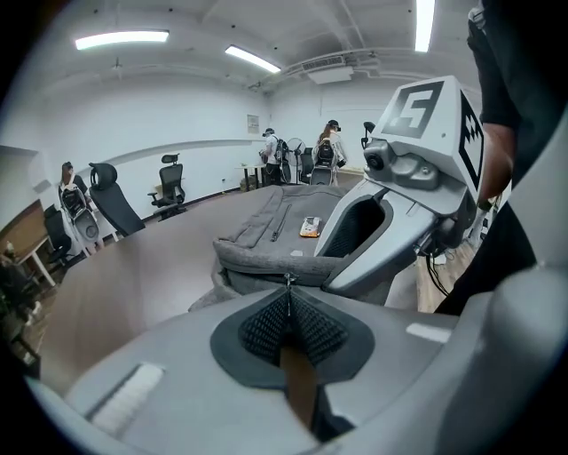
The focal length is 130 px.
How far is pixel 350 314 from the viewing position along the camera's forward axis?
6.0 centimetres

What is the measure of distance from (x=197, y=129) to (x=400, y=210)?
3.578 meters

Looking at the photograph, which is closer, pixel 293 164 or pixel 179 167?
pixel 179 167

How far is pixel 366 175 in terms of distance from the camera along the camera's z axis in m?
0.131

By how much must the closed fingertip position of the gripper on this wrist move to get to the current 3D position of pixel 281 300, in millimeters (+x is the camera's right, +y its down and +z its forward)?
(-12, 6, -15)

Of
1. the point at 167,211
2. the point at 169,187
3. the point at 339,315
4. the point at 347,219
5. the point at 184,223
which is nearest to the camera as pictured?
the point at 339,315

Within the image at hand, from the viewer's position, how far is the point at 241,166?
296.5 centimetres

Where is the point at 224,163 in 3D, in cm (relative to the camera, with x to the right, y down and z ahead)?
(-160.6, -152.9, 310.3)

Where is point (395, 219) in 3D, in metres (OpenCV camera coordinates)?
(0.081, -0.003, 0.084)

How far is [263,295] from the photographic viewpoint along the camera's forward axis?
9.2cm

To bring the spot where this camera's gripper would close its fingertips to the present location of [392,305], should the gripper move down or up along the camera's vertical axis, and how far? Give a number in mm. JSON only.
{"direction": "down", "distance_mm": 79}

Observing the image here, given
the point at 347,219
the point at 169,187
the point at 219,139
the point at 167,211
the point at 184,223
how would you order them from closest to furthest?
the point at 347,219
the point at 184,223
the point at 167,211
the point at 169,187
the point at 219,139

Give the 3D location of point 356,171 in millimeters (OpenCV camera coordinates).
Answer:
(1247, -921, 2160)

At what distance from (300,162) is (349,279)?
3.610m

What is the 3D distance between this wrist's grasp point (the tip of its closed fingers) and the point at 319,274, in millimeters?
29

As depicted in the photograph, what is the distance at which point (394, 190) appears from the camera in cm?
9.5

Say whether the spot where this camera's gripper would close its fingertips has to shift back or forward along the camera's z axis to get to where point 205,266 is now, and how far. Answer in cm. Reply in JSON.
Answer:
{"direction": "forward", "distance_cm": 14.0}

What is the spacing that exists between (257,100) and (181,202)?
3464 mm

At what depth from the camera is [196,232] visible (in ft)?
1.211

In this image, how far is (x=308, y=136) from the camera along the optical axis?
3110mm

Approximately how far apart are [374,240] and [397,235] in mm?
17

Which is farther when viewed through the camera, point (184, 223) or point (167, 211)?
point (167, 211)

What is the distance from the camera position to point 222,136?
9.017ft

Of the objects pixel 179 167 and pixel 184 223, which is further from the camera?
pixel 179 167

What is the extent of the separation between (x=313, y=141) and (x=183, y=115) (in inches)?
120.15

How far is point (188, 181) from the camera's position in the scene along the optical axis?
2.553 meters

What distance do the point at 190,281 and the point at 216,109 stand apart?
375.4cm
